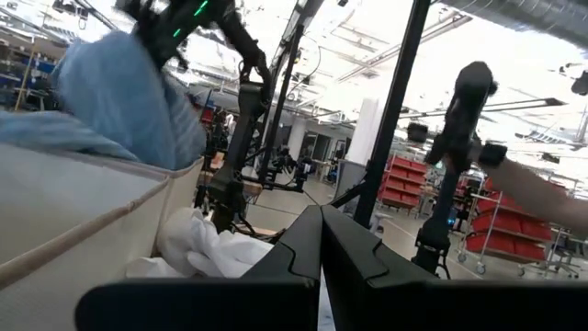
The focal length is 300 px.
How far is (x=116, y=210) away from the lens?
0.216 metres

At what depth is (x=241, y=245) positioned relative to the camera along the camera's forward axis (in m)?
0.343

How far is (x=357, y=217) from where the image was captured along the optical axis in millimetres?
849

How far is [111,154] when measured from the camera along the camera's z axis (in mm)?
384

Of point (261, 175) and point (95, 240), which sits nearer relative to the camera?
point (95, 240)

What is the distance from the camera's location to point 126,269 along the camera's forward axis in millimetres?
259

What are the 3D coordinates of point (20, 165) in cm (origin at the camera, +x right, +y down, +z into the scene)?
(-32.2, -0.4, 34.4)

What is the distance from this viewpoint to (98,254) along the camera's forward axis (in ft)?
0.648

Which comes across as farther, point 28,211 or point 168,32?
point 168,32

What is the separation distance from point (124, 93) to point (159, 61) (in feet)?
0.408

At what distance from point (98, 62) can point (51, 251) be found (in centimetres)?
31.0

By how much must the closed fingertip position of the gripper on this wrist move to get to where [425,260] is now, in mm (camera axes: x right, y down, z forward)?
(365, 248, 745)

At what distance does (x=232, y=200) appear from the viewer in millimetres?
734

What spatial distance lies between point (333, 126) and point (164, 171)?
4.528 m

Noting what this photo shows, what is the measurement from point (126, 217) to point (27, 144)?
223 mm

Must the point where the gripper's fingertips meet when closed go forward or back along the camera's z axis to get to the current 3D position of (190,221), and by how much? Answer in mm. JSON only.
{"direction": "forward", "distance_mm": 286}

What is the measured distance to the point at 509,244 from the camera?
119.88 inches

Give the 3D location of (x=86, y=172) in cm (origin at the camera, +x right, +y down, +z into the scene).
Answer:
(-25.2, 0.5, 35.5)

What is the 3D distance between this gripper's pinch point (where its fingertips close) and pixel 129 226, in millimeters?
204

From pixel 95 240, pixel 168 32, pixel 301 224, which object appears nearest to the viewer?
pixel 301 224

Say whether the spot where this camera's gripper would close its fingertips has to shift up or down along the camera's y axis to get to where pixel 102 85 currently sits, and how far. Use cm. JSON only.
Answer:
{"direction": "up", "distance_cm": 12.2}

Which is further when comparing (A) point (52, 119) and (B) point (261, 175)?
(B) point (261, 175)

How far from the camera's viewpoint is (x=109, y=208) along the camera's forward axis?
1.168 ft

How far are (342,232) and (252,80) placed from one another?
73.2 centimetres

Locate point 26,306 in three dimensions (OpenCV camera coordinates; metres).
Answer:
(-0.122, 0.063, 0.134)

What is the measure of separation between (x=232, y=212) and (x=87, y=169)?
1.363 ft

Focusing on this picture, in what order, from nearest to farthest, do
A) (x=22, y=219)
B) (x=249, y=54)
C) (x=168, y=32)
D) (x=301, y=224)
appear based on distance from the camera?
1. (x=301, y=224)
2. (x=22, y=219)
3. (x=168, y=32)
4. (x=249, y=54)
